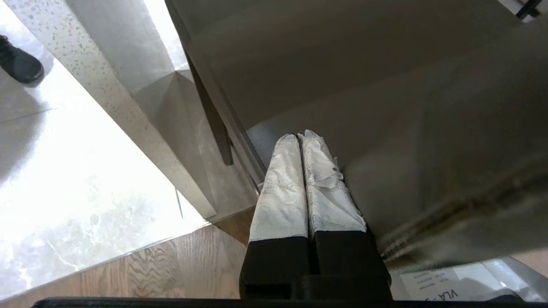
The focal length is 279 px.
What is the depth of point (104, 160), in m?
0.908
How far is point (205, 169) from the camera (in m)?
0.896
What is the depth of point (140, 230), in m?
0.806
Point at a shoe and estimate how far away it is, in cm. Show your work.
Position in the image: (17, 64)
Edge pixels: (8, 74), (25, 51)
Size in the image = √((25 - 8)² + (74 - 51)²) = 29 px
Actual size ≈ 10.8 cm
Distance = focal length × actual size / size in the image = 279 × 10.8 / 29 = 103.9 cm
